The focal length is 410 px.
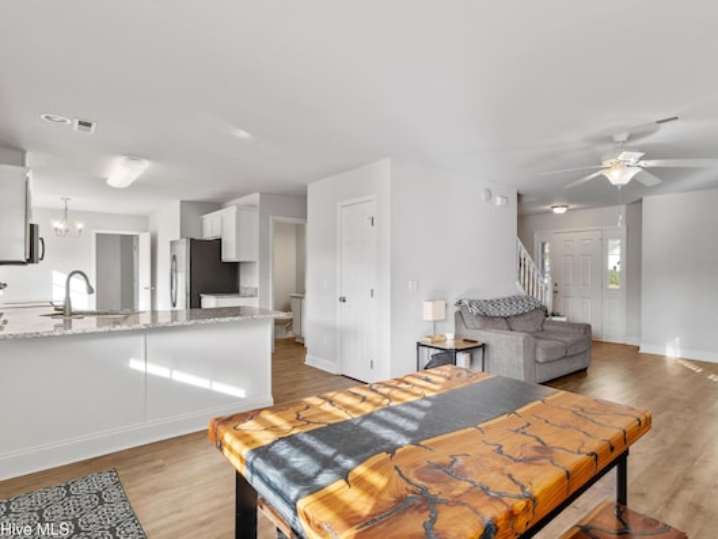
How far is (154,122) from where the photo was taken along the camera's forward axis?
3.30 meters

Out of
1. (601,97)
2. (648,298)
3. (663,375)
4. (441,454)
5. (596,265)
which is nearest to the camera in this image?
(441,454)

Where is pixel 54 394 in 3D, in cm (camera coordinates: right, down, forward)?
(-195, 80, 279)

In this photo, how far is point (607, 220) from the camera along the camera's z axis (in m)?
7.00

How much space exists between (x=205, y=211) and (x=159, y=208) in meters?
1.09

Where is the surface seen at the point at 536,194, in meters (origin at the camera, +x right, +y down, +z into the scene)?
(2.65, -1.11, 6.02)

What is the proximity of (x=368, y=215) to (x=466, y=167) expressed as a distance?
1.24m

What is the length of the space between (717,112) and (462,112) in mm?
1797

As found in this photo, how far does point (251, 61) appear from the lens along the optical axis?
2.31 metres

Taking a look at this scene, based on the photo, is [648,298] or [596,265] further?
[596,265]

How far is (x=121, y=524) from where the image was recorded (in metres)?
2.11

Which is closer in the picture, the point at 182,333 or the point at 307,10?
the point at 307,10

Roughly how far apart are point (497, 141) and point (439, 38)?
1.82 metres

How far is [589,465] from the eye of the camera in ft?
3.50

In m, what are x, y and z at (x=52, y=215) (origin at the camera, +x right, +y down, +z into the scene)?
(-5.61, -1.00, 7.90)

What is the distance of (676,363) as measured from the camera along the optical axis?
5440mm

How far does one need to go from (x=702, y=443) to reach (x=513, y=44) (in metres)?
3.12

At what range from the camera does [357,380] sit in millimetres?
4656

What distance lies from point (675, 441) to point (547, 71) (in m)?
2.80

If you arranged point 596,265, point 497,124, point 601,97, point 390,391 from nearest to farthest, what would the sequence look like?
point 390,391 → point 601,97 → point 497,124 → point 596,265

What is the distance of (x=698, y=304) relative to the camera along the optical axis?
220 inches

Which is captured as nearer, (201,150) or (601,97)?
(601,97)

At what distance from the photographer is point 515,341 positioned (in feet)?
13.5
